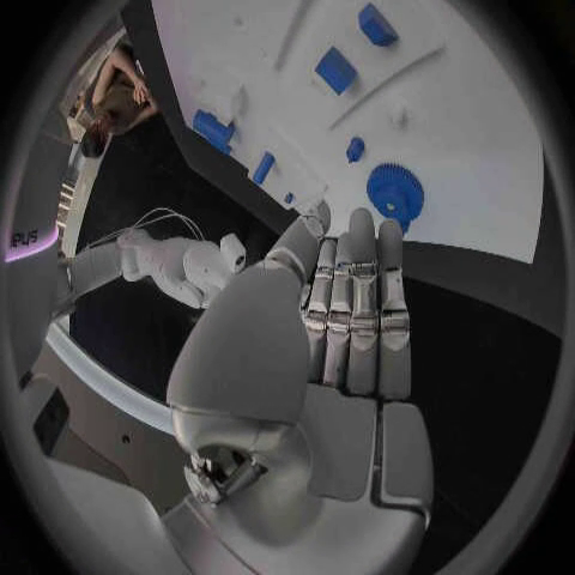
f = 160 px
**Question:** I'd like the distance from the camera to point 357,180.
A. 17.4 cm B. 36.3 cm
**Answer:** A.

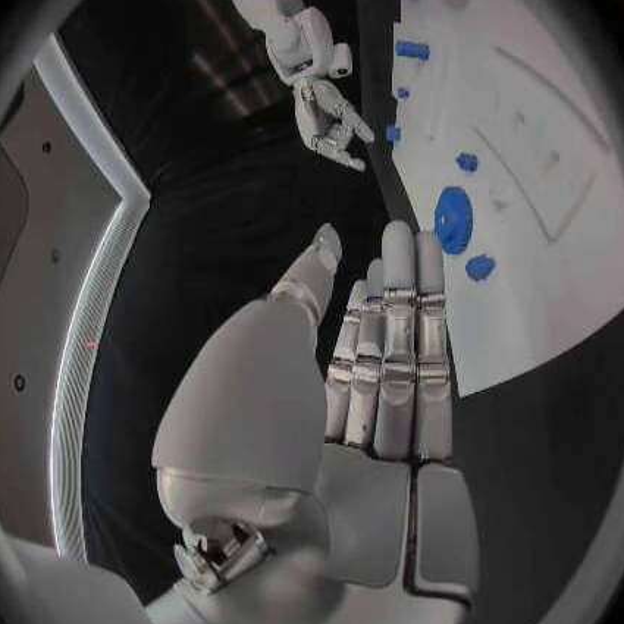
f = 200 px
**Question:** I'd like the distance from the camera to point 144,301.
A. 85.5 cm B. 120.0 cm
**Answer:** A.

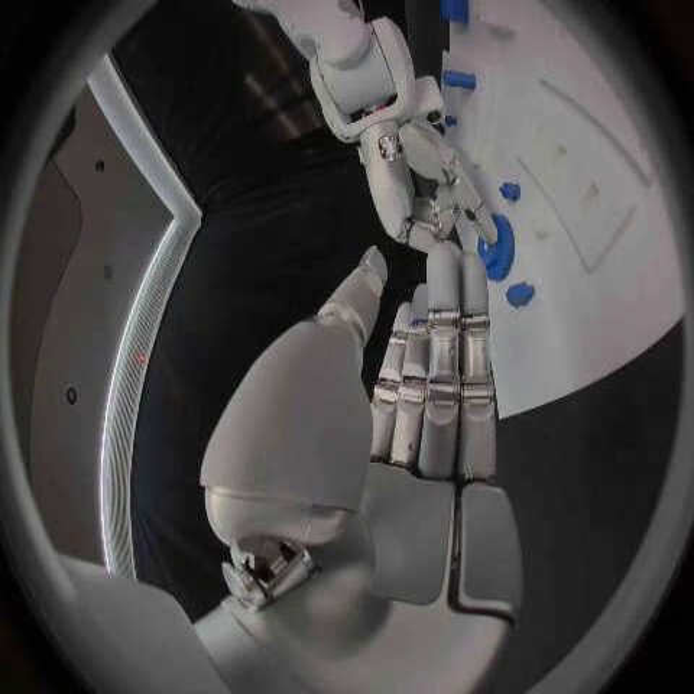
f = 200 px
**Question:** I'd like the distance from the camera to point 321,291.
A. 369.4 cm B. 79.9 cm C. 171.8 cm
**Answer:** B.

